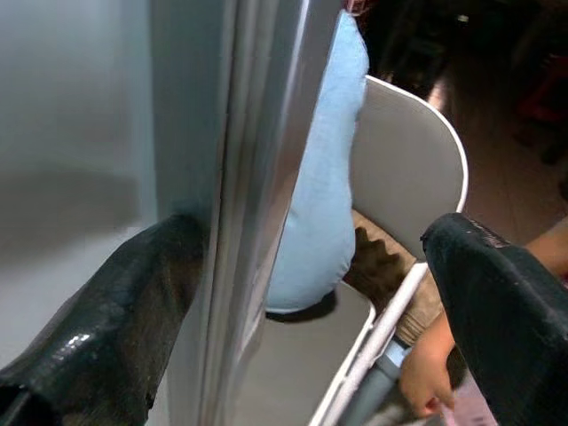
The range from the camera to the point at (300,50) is 8.5 centimetres.
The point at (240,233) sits 10.9 centimetres from the camera.
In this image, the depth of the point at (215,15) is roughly 7.5 centimetres.
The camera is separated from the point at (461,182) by 47.1 centimetres.
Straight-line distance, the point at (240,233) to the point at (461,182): 43.9 centimetres.
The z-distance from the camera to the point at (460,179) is 47.2 centimetres.
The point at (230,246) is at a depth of 11.1 centimetres.
